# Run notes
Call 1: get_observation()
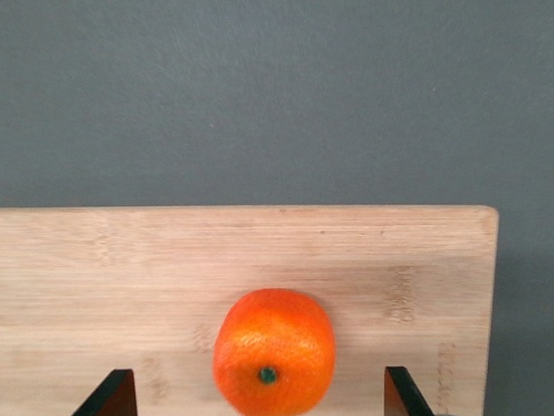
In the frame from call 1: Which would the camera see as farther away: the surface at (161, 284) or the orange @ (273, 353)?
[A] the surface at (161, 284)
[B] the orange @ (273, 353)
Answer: [A] the surface at (161, 284)
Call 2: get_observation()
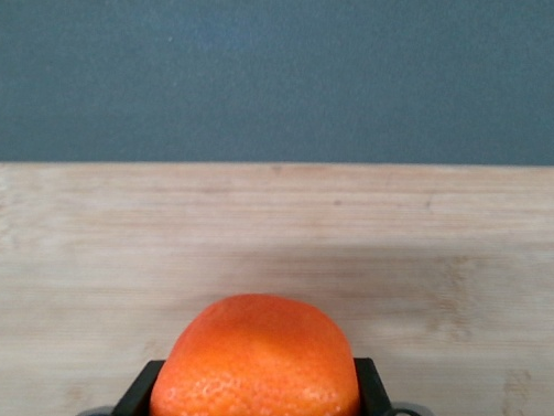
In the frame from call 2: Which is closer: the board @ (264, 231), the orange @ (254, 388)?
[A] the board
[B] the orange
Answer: [B] the orange
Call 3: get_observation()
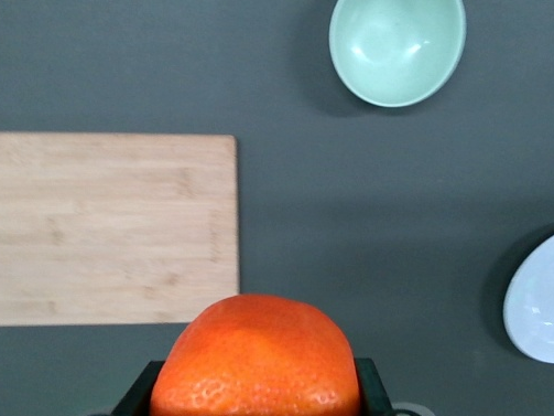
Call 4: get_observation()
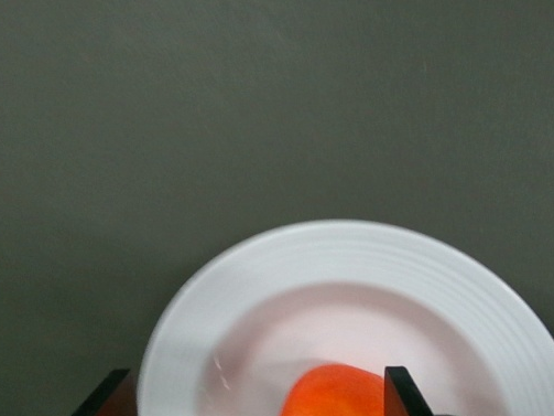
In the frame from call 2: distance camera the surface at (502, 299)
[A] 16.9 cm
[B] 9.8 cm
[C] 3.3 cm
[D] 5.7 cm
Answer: [A] 16.9 cm
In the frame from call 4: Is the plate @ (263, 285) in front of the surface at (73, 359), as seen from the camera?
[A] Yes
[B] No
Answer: [A] Yes
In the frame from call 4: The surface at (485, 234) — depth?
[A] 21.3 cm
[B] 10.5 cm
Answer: [A] 21.3 cm
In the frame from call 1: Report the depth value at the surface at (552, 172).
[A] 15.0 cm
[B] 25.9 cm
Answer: [B] 25.9 cm
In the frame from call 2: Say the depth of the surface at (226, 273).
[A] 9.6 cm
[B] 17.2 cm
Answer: [B] 17.2 cm
